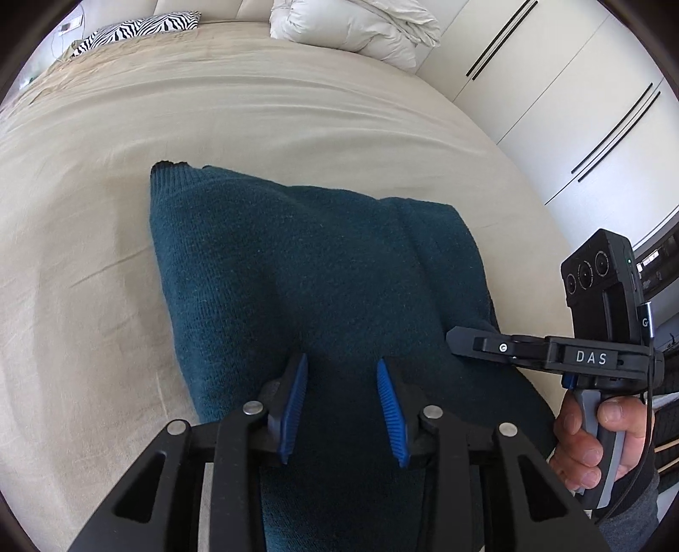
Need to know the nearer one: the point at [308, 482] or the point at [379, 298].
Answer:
the point at [308, 482]
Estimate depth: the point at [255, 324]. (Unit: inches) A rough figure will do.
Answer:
about 4in
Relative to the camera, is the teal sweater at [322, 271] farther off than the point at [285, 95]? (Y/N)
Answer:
N
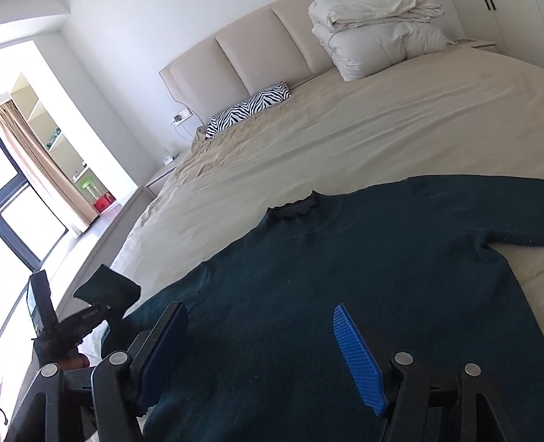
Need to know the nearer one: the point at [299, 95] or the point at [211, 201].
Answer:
the point at [211, 201]
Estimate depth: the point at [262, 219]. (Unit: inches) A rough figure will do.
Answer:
about 19in
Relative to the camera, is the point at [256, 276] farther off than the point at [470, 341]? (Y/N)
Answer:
Y
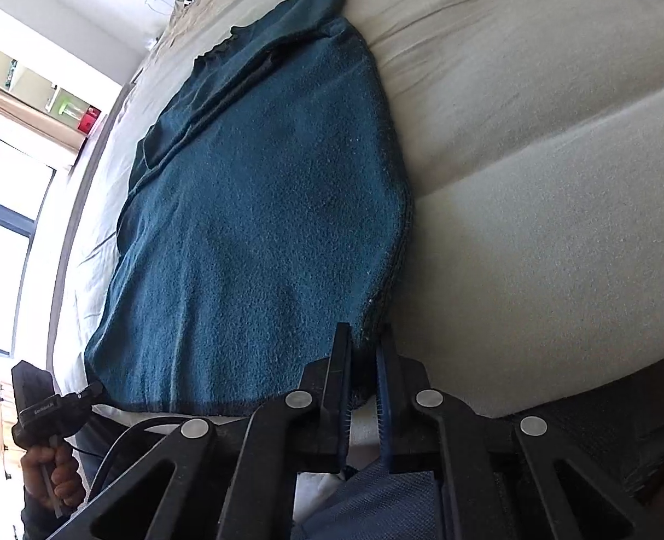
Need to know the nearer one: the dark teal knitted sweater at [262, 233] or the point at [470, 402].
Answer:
the point at [470, 402]
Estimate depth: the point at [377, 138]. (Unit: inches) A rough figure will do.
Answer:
about 8in
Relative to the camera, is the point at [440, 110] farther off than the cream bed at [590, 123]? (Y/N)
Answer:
Y
